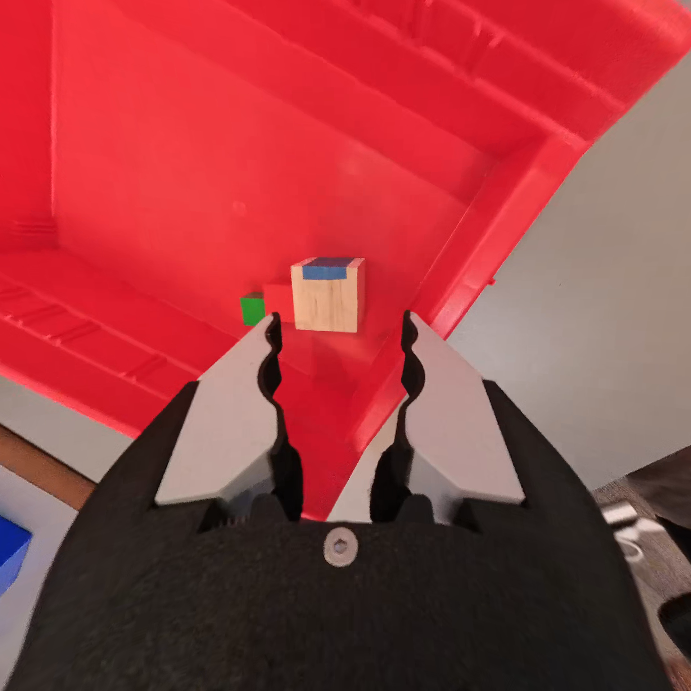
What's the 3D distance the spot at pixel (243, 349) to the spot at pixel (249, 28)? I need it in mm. approx. 178 millimetres
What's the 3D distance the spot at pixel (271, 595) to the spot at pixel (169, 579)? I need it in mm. approx. 17 millimetres
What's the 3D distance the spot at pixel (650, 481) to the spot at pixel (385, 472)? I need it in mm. approx. 298 millimetres
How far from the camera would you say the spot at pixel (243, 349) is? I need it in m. approx. 0.106 metres
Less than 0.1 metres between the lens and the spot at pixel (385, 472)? no
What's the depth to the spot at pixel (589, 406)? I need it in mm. approx. 214 millimetres
